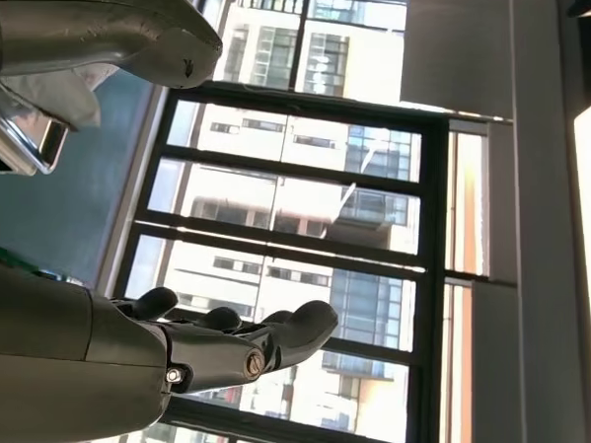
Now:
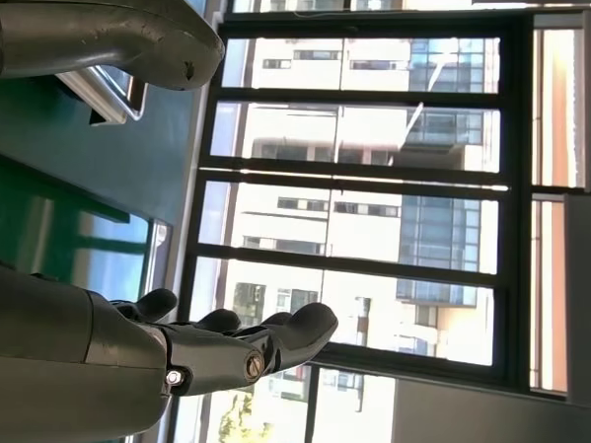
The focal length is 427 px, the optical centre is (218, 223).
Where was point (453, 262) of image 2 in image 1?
[376, 335]
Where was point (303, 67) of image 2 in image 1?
[249, 135]
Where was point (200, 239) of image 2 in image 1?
[128, 293]
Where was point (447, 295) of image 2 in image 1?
[369, 367]
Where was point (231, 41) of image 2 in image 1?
[181, 103]
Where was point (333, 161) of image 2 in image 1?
[269, 228]
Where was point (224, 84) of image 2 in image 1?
[169, 142]
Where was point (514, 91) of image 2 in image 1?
[432, 182]
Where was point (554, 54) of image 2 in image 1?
[466, 155]
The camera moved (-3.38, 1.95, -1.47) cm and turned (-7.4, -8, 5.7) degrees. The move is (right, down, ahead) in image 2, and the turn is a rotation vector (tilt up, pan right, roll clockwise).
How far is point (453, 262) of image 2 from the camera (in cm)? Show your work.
In image 1: (376, 335)
Lens distortion: small
Without the rotation = (376, 335) rotated by (7.4, 8, -5.7) degrees = (451, 263)
Disparity in x = 451 - 453 = -2 px, too small to triangulate
Depth by eye: about 243.4 cm
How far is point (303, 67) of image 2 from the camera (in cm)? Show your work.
In image 1: (249, 135)
Lens distortion: small
Without the rotation = (249, 135) rotated by (7.4, 8, -5.7) degrees = (300, 67)
Disparity in x = 300 - 303 = -3 px, too small to triangulate
Depth by eye: about 299.0 cm
